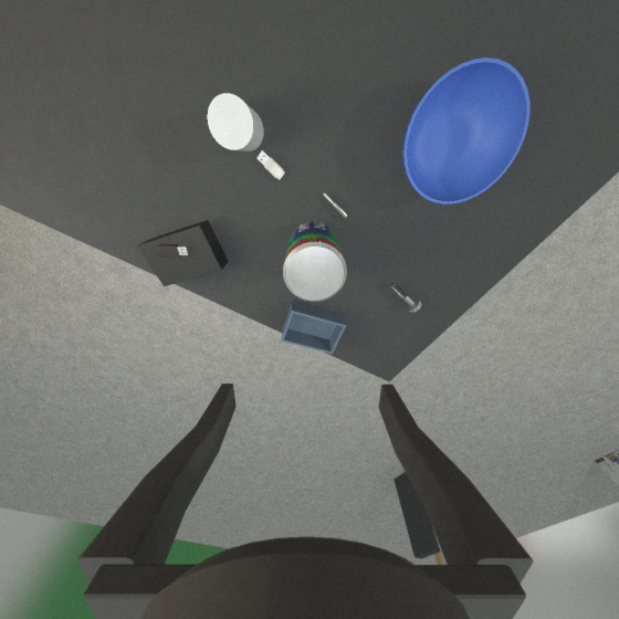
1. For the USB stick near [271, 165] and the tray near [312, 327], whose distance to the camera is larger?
tray
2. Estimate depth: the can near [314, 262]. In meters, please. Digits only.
0.272
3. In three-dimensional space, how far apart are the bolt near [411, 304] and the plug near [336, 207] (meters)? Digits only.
0.201
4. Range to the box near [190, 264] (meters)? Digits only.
0.351
